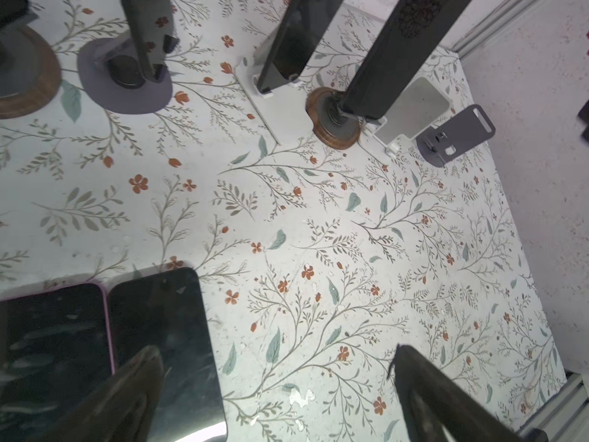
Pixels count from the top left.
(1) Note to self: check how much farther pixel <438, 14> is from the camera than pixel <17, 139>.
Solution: 0.057 m
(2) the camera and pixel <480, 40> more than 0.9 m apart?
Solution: no
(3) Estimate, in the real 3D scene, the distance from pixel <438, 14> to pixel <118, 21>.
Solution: 0.330 m
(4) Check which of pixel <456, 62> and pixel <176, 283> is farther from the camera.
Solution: pixel <456, 62>
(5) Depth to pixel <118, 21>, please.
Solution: 0.253 m
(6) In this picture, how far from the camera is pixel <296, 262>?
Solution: 0.289 m
